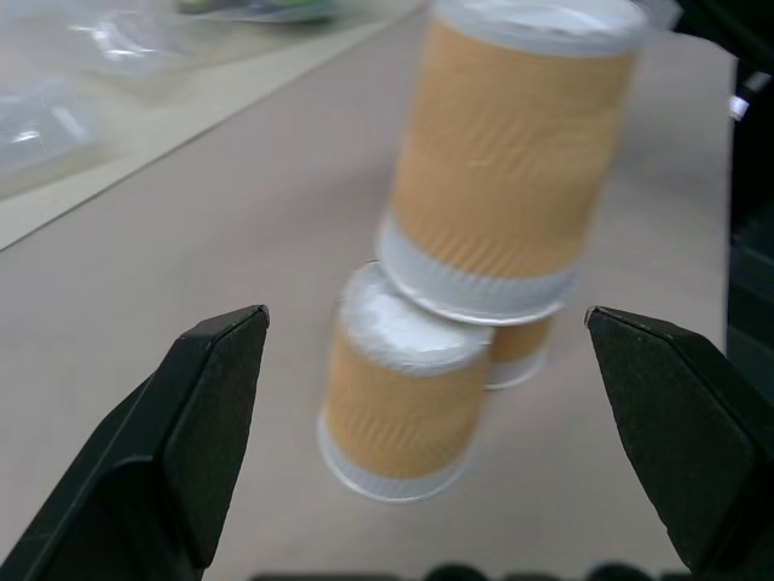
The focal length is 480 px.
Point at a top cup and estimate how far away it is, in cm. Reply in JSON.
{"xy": [514, 157], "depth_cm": 12.6}
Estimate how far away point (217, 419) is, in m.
0.073
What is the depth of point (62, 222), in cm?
29.2
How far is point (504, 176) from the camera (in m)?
0.129
